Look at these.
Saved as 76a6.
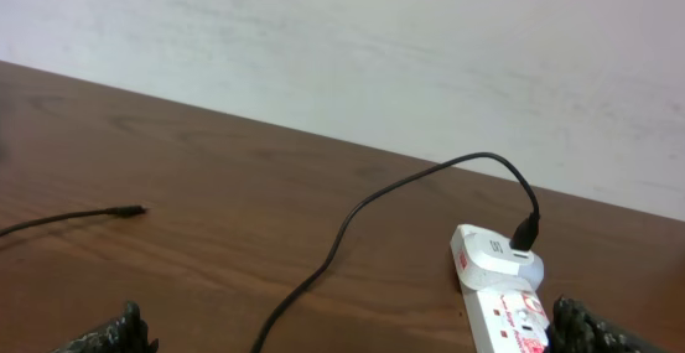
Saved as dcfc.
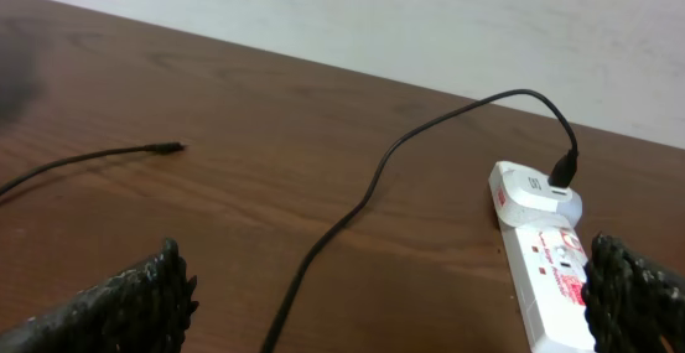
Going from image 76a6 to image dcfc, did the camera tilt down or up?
down
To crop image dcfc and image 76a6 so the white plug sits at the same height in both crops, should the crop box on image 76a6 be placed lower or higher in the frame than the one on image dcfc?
lower
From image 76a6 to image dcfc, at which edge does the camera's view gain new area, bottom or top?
bottom
